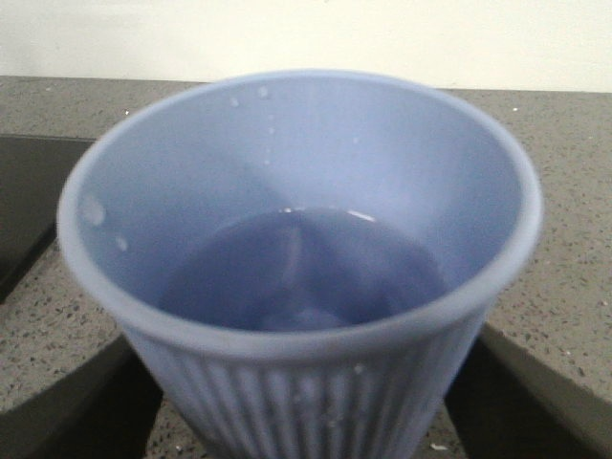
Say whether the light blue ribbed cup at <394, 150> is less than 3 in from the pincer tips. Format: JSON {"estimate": true}
